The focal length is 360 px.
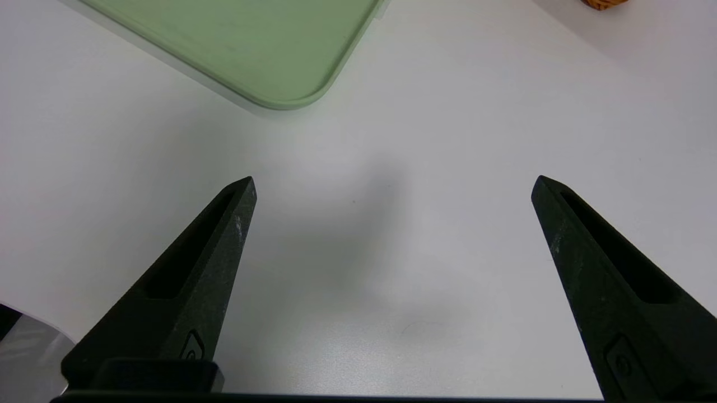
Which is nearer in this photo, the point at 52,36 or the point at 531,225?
the point at 52,36

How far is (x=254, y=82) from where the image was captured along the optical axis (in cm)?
21.4

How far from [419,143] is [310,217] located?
8.9 cm

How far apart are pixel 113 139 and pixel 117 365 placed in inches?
6.65

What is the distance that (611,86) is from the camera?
1.029ft

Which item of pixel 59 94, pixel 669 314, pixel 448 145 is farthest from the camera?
pixel 448 145

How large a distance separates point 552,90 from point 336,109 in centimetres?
18.3

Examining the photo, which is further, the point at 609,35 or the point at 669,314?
the point at 609,35

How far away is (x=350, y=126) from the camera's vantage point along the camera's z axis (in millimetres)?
229

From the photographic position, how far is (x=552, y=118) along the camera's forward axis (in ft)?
0.93

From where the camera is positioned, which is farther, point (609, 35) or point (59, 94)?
point (609, 35)

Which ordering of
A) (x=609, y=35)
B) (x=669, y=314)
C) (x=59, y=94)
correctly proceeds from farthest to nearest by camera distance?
(x=609, y=35) → (x=59, y=94) → (x=669, y=314)

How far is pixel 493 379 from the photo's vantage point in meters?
0.22

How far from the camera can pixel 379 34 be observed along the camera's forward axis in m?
0.25

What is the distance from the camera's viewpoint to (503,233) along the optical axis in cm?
24.5

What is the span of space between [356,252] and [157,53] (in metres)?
0.16

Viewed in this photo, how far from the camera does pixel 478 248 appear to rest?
236 millimetres

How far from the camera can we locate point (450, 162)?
245 mm

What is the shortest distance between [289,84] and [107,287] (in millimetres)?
145

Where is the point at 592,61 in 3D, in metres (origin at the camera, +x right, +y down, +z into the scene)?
(0.201, -0.124, 0.313)

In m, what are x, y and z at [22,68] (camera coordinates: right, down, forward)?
(-0.171, -0.069, 0.182)

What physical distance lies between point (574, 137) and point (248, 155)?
247 mm

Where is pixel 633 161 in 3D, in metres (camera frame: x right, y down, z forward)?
(0.227, -0.036, 0.300)
